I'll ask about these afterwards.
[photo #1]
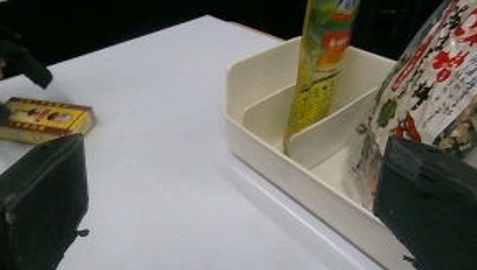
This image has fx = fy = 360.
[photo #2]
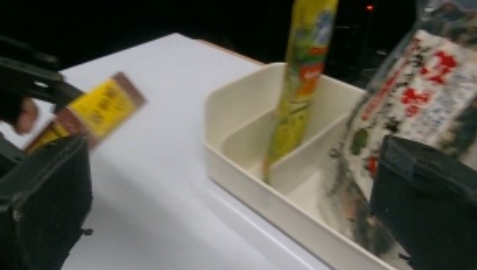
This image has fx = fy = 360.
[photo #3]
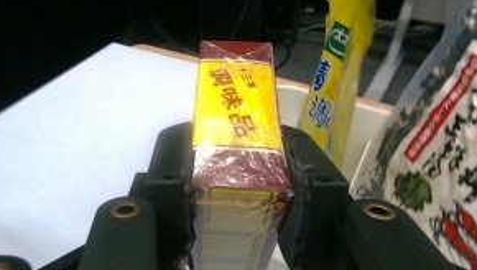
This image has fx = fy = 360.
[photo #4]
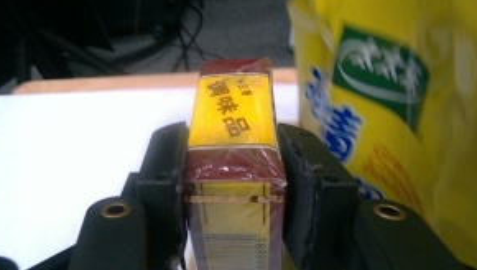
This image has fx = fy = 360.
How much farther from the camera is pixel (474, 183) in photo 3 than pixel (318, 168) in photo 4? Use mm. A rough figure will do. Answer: 137 mm
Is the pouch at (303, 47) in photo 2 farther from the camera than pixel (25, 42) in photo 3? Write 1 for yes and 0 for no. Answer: 0
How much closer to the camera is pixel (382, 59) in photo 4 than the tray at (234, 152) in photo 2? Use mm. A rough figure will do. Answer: 265 mm
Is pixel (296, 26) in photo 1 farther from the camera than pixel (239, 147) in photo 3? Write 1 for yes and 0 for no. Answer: 1
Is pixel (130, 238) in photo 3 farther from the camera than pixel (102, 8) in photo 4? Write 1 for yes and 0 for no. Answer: 0
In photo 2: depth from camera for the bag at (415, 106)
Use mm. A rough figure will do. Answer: about 271 mm
